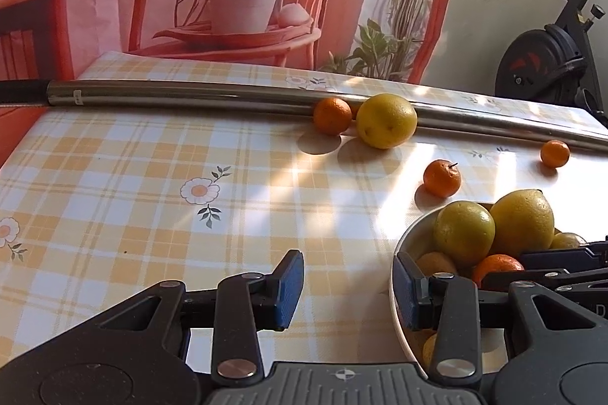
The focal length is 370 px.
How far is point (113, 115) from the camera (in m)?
0.326
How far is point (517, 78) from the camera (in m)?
1.375
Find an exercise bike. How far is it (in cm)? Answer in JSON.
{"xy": [547, 64], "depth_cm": 121.1}
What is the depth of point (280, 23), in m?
0.684
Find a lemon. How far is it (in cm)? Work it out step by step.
Location: (384, 119)
Edge pixels: (356, 121), (417, 121)
Apparent size = 417 - 356 = 61 px
True size ≈ 5.9 cm
Distance = focal length × true size / apparent size = 370 × 5.9 / 61 = 35.8 cm
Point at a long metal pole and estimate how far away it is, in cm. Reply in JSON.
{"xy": [149, 94], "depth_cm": 33.6}
